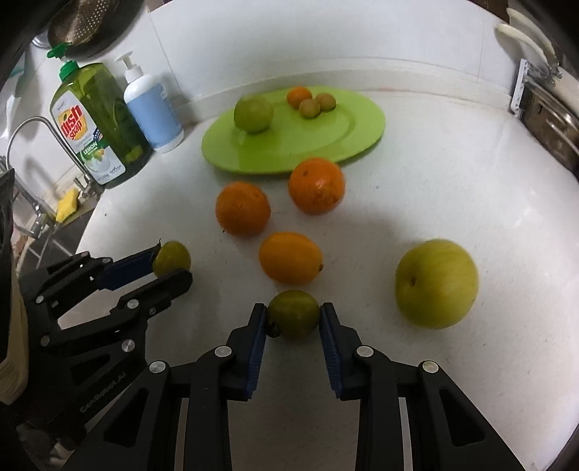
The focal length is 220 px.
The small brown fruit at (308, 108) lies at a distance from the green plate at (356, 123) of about 63 mm.
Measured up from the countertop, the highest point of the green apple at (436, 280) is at 46 mm.
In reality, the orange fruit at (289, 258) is 38 mm wide.
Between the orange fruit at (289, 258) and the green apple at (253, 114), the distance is 190 mm.
